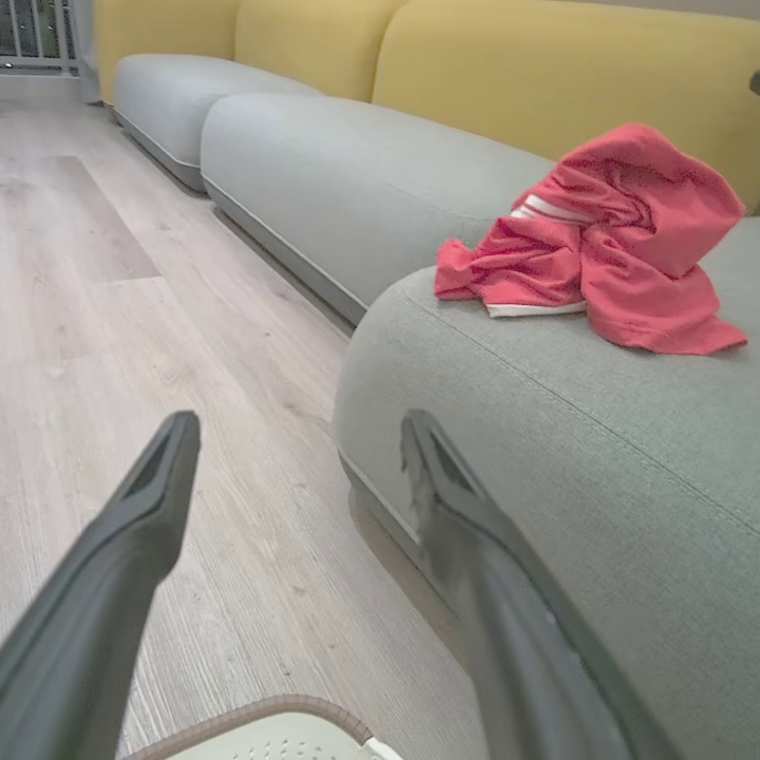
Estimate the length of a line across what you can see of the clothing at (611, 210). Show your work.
Physical span ≈ 16.9 cm
Edge pixels: (587, 316), (632, 123)
Span in the image = √((632 - 587)² + (316 - 123)²) = 198 px
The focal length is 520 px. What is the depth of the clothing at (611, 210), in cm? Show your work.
Distance = focal length × physical span / span in the image = 520 × 16.9 / 198 = 44.4 cm
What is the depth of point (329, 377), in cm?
99.1
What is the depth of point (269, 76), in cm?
196.5
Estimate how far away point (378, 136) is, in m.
1.145
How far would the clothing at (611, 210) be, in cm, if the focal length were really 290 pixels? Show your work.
Distance = focal length × physical span / span in the image = 290 × 16.9 / 198 = 24.8 cm
